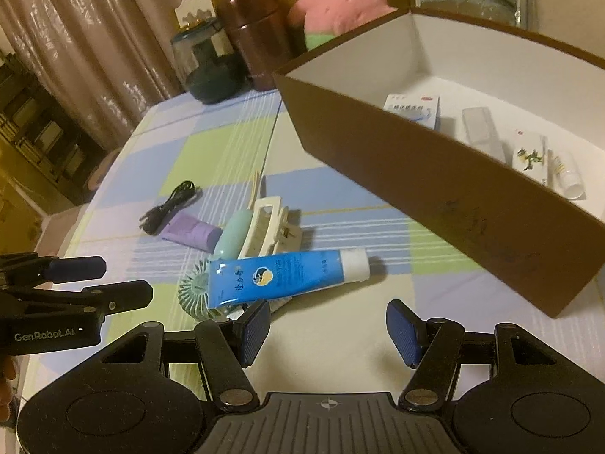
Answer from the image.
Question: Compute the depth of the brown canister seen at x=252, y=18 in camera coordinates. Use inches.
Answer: The camera is 16.9 in from the brown canister seen at x=252, y=18.

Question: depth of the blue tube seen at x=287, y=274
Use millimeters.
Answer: About 259 mm from the camera.

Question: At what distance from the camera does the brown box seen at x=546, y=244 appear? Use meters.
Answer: That's 0.163 m.

